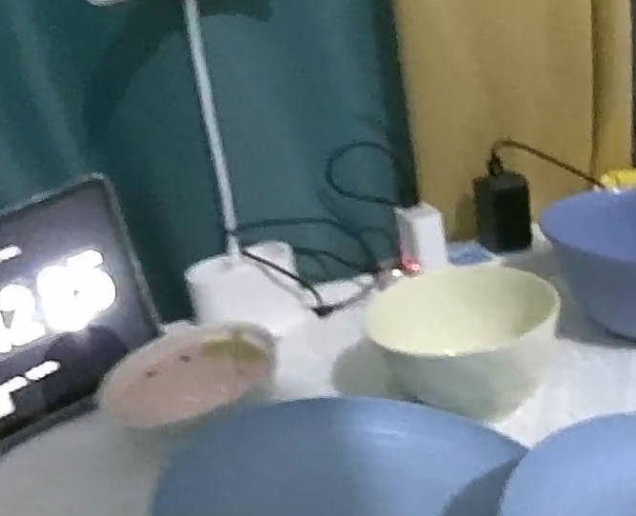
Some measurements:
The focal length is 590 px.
Depth-wise, which is further back, point (287, 96) or point (18, 308)?
=> point (287, 96)
Depth of point (37, 234) from the viewer? Report lengths in m. Just the number.
=> 0.456
What distance is point (188, 221) from the camera at? Report lengths in m. Just the number.
=> 0.524
depth of point (417, 424)
Report lengths in m. Just the number.
=> 0.289
Which one's further back, point (16, 348) or point (436, 494)?
=> point (16, 348)
